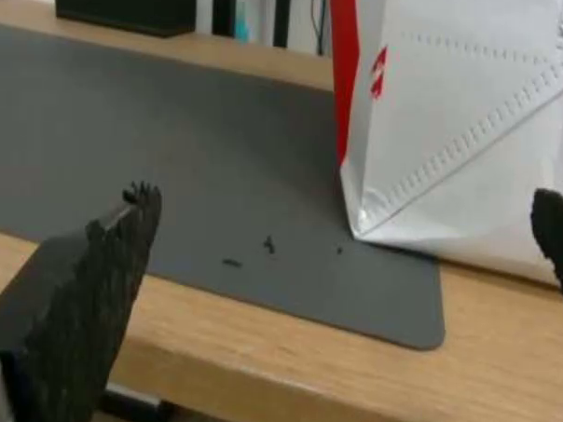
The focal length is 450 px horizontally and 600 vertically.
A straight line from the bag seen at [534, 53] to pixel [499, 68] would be 18mm long.
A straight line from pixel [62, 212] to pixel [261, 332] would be 141mm long.
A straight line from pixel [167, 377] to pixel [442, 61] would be 185mm long.
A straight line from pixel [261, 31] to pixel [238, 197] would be 1159mm long.
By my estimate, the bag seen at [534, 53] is 224mm from the camera.
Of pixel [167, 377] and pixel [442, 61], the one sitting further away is pixel [442, 61].
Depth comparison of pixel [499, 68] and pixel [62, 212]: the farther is pixel [62, 212].
